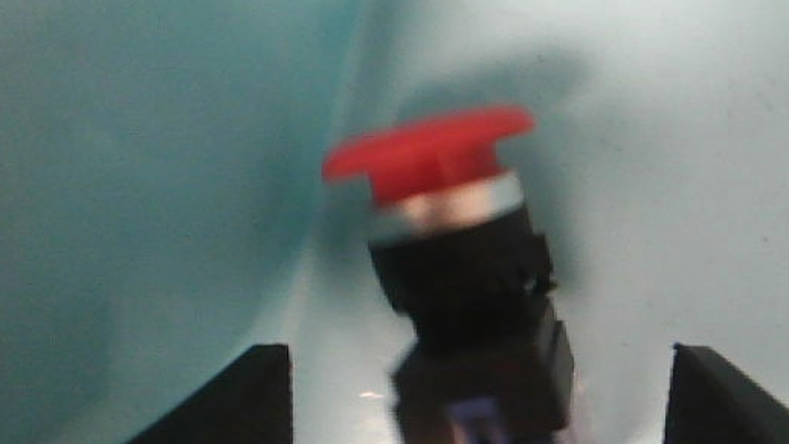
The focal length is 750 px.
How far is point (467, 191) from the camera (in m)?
0.132
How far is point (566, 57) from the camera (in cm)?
17.4
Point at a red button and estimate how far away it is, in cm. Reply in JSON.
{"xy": [444, 151], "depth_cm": 13.2}
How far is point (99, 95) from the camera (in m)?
0.109
